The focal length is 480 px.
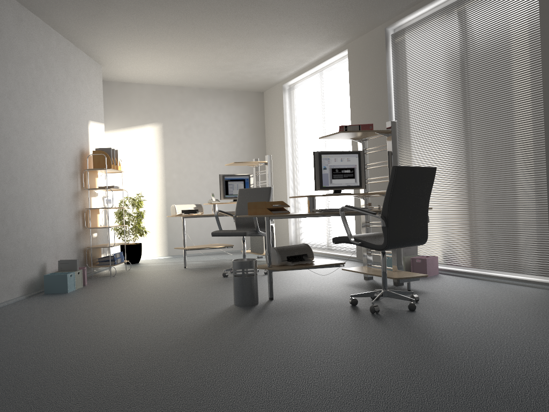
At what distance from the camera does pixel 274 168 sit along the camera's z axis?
28.8 ft

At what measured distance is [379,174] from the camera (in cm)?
603

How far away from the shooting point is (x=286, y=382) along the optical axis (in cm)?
215

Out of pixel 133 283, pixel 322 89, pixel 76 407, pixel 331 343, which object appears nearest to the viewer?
pixel 76 407

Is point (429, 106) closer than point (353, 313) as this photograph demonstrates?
No

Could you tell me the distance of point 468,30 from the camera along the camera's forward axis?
478 cm

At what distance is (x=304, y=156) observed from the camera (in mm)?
8112

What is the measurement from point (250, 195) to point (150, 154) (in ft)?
9.60

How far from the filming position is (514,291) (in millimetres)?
4020

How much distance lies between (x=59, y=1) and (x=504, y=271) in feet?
17.0

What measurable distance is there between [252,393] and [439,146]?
3.95 metres

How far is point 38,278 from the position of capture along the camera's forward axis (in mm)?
5014

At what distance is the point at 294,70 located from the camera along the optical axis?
768cm

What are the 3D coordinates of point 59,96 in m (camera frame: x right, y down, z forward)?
(-2.56, -1.30, 5.67)

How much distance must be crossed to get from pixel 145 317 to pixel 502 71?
385 centimetres

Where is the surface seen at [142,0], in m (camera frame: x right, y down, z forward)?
(-1.37, -2.13, 4.93)

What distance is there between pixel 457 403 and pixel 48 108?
16.9ft

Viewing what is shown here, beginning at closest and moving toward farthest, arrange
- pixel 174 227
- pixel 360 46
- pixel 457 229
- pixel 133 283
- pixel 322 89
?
pixel 457 229 < pixel 133 283 < pixel 360 46 < pixel 322 89 < pixel 174 227

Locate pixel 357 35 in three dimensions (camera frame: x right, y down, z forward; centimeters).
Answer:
(109, -223, 623)

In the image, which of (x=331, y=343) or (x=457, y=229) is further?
(x=457, y=229)

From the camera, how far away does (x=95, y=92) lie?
22.2 ft

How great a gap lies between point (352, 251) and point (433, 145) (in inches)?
85.7

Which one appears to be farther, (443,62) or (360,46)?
(360,46)
